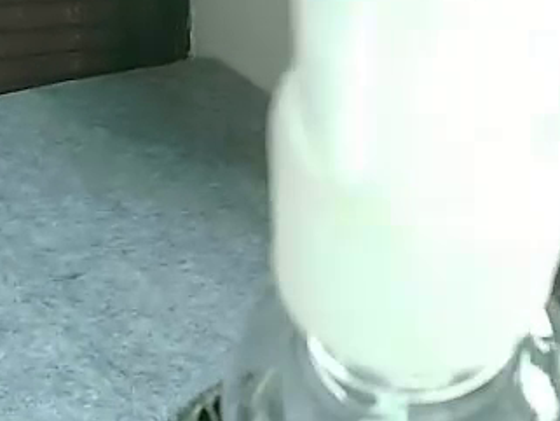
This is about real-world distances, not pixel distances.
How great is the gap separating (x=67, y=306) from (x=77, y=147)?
19.4 centimetres

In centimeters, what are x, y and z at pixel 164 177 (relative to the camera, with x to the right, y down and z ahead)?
(-7.8, -2.3, 56.6)

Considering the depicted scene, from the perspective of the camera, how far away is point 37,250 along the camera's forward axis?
19.04 inches

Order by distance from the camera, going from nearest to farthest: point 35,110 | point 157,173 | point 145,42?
point 157,173
point 35,110
point 145,42

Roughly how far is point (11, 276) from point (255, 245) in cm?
13.4

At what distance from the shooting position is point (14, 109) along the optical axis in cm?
65.6

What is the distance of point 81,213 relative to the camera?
1.704 feet

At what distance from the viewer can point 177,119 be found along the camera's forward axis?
65.0 cm

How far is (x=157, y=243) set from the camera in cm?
49.2

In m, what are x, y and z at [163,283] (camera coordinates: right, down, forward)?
(-0.064, 0.041, 0.456)

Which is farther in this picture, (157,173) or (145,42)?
(145,42)

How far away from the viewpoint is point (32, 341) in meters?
0.412

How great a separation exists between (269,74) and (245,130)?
0.364ft

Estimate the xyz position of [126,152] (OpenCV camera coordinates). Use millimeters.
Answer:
(-109, -41, 597)

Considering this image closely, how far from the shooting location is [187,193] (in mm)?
549

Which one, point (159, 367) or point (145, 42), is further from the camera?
point (145, 42)

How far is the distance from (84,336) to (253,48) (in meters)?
0.392

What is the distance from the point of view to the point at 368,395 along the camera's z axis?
0.095 metres

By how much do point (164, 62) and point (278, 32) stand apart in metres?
0.145

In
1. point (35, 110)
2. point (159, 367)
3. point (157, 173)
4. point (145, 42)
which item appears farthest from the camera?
point (145, 42)

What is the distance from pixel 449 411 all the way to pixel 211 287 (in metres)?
0.365

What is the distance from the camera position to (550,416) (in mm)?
96
